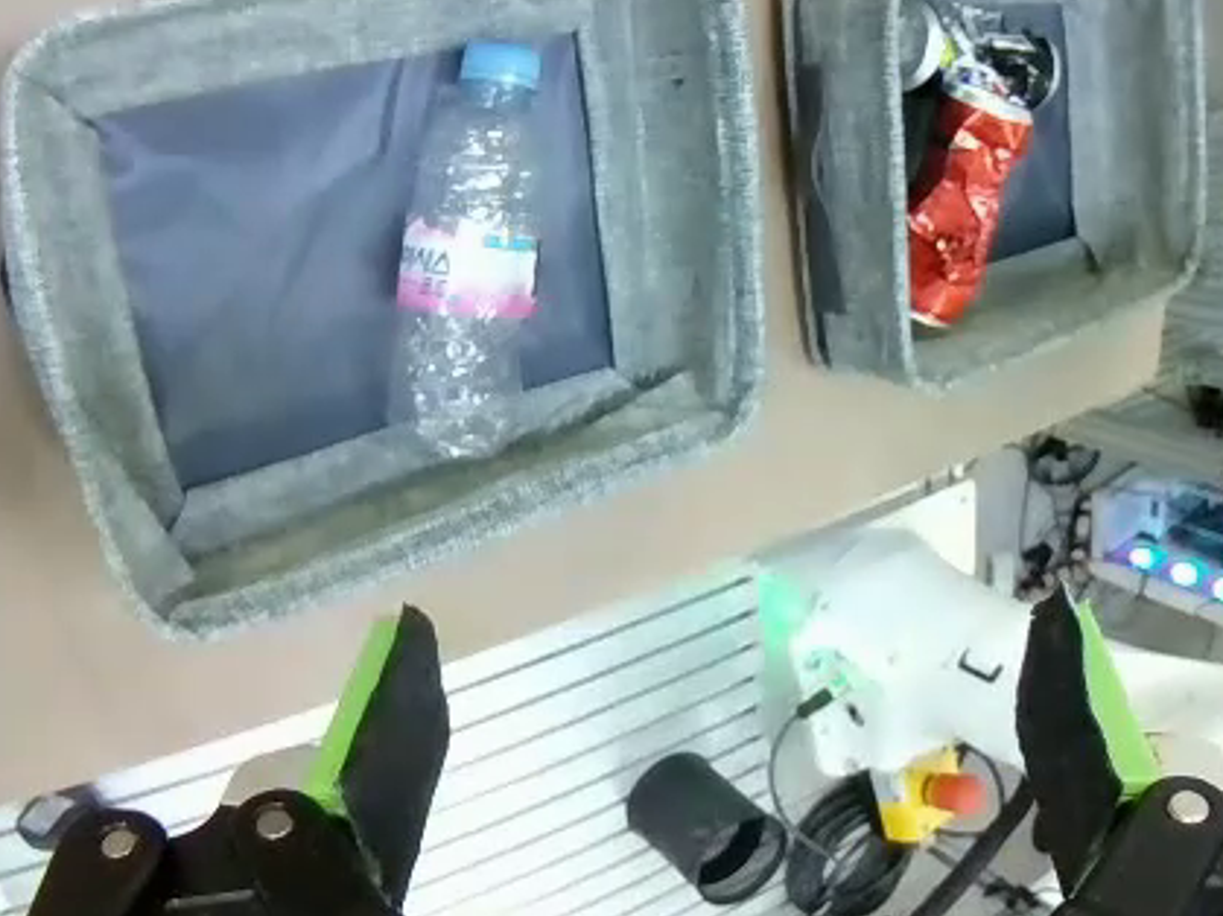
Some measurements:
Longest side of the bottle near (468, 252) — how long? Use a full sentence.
Measured along its longest side, the bottle near (468, 252) is about 15.0 cm.
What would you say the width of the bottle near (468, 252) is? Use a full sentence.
Measured across, the bottle near (468, 252) comes to 4.7 cm.
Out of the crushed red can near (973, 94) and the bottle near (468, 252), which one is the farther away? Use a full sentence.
Of the pair the crushed red can near (973, 94) and the bottle near (468, 252), the one farther out is the crushed red can.
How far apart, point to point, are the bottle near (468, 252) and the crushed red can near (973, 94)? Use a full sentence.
The estimated distance from the crushed red can near (973, 94) to the bottle near (468, 252) is 22.4 cm.
